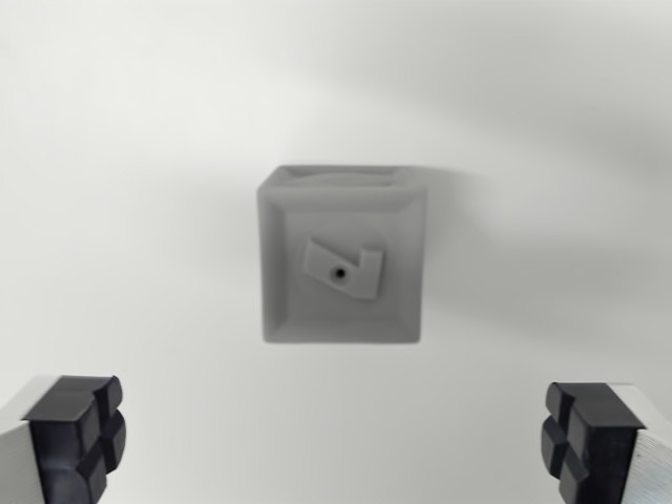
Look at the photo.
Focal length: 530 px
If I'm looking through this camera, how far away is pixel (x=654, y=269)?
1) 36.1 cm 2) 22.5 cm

2

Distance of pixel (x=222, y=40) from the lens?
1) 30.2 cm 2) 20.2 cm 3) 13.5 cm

2

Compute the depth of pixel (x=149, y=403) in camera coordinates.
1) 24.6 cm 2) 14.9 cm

1

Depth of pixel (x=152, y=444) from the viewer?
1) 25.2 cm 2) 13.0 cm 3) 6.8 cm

1

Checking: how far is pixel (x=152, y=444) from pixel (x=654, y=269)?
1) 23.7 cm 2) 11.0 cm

1

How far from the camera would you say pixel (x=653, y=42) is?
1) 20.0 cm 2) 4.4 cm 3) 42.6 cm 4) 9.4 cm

1

